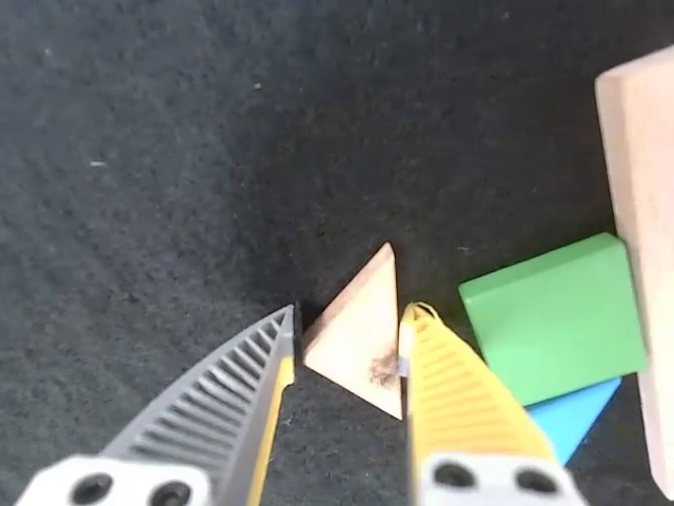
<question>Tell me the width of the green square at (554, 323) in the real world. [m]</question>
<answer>0.034 m</answer>
